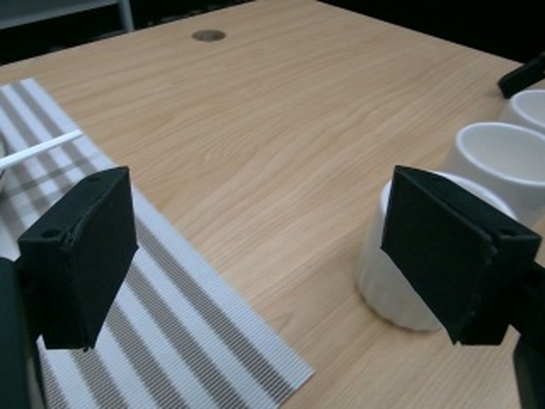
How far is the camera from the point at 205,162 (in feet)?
1.04

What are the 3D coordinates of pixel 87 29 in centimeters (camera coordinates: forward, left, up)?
(211.1, 110.7, 104.8)

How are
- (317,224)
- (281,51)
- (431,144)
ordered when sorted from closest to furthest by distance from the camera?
(317,224)
(431,144)
(281,51)

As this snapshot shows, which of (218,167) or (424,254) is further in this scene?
(218,167)

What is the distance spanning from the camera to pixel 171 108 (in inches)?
14.94

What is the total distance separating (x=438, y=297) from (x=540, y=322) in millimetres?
21

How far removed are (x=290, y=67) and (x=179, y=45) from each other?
0.532 ft

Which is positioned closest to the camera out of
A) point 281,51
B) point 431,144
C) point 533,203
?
point 533,203

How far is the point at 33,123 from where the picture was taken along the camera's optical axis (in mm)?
347

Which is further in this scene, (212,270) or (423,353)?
(212,270)

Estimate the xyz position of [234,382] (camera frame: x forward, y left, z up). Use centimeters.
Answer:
(18.9, 2.0, -9.2)

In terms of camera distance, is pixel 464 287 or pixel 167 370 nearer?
pixel 464 287

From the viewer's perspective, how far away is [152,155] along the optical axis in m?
0.32

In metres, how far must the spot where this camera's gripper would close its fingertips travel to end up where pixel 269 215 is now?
0.17

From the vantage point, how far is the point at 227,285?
0.23 m

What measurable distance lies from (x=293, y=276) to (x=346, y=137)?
171 mm

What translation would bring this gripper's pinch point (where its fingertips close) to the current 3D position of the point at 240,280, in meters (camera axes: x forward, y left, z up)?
(0.126, 0.015, -0.053)

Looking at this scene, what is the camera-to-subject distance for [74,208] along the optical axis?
0.254 feet

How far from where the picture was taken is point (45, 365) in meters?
0.18

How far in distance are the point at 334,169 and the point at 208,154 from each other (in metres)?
0.11

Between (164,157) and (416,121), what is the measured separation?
25.1 centimetres

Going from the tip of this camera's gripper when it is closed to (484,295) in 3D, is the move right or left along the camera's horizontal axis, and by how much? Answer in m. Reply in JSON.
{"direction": "right", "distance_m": 0.048}

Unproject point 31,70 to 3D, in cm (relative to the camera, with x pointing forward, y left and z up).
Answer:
(42.8, 29.8, 16.6)

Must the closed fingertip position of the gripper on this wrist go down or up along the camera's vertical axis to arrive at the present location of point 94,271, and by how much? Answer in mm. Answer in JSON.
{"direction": "down", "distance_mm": 19}

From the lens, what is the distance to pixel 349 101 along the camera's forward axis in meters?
0.41

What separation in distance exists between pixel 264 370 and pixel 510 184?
6.51 inches

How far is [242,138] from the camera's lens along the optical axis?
13.60 inches
